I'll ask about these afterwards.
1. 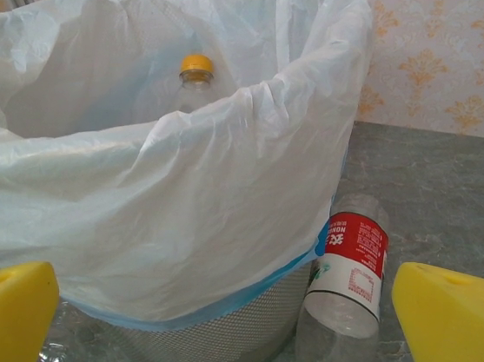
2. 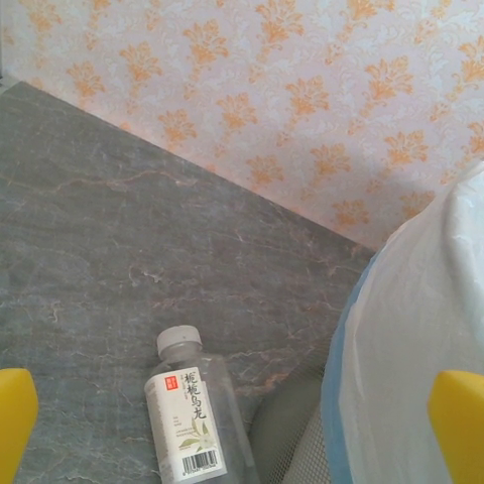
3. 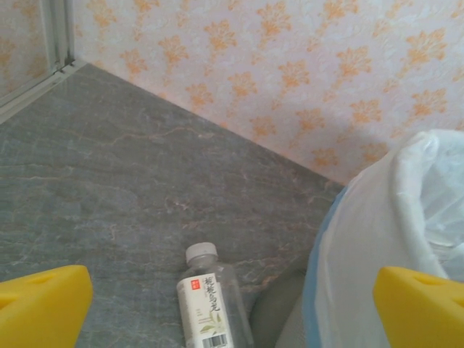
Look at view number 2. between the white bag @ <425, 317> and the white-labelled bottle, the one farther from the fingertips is the white-labelled bottle.
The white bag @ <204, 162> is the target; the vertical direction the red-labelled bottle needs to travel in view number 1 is up.
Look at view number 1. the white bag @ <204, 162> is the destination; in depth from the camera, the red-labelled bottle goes closer
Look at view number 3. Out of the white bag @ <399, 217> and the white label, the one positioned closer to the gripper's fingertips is the white bag.
